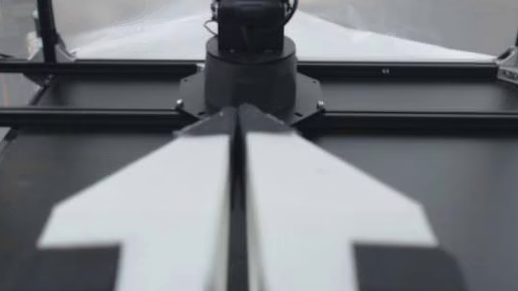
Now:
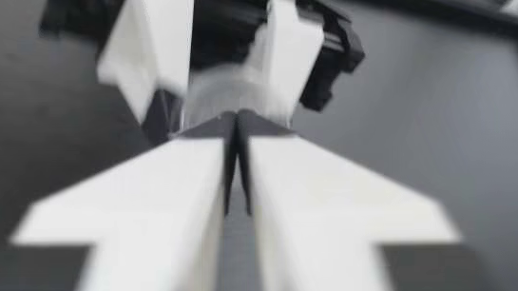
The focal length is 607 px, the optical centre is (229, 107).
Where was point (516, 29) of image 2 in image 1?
out of view
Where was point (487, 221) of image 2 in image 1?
out of view
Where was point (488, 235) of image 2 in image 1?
out of view
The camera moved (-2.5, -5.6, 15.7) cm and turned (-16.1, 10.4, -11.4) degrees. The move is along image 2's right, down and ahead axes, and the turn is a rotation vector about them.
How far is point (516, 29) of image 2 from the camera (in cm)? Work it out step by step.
Same point in image 1: out of view, so can't triangulate
Depth ≈ 60.7 cm
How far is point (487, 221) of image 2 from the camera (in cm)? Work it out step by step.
Same point in image 1: out of view, so can't triangulate
Depth ≈ 42.1 cm
